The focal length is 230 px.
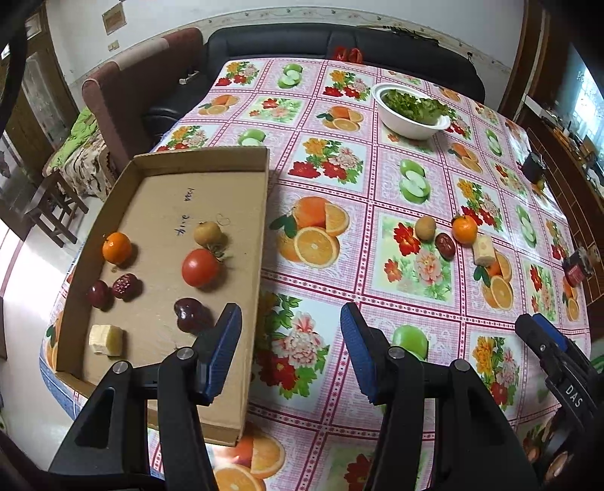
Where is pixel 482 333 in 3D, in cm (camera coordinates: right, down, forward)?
(20.5, 9.2, 17.3)

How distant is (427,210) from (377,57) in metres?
1.270

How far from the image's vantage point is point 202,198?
0.863 feet

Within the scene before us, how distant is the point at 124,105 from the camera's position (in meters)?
0.828

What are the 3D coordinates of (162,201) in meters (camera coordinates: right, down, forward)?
(-0.163, -0.059, 0.261)

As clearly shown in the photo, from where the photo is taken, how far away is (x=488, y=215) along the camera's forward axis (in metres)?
0.253

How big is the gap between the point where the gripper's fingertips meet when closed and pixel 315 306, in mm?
77

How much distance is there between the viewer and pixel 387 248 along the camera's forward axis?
0.760ft

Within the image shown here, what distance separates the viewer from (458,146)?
1.094 ft

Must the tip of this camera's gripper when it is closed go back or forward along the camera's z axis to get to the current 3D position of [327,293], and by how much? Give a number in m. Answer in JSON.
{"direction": "forward", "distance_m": 0.078}

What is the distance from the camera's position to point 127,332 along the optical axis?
17.7 centimetres

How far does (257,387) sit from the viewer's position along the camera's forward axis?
0.165 m

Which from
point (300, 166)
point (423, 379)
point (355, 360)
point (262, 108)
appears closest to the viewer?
point (423, 379)

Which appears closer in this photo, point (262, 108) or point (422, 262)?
point (422, 262)

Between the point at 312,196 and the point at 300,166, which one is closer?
the point at 312,196

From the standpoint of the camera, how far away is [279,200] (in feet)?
0.873

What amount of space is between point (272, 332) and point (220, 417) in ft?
0.292

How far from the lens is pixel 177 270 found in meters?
0.214

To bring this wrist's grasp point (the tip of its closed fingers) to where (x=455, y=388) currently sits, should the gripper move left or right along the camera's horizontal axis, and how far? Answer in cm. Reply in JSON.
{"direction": "right", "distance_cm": 5.4}

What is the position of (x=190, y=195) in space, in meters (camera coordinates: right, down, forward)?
(-0.125, -0.065, 0.266)

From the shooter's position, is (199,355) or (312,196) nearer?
(199,355)

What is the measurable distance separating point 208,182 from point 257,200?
0.074 m

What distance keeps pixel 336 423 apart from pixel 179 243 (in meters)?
0.230

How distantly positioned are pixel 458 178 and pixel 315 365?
0.338 m

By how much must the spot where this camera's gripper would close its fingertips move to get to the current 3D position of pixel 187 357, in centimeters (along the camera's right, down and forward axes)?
(-3.7, 0.5, -5.8)

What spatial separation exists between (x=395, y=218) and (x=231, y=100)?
39.2cm

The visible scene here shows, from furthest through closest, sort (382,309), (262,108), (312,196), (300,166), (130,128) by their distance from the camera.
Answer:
(130,128), (262,108), (300,166), (312,196), (382,309)
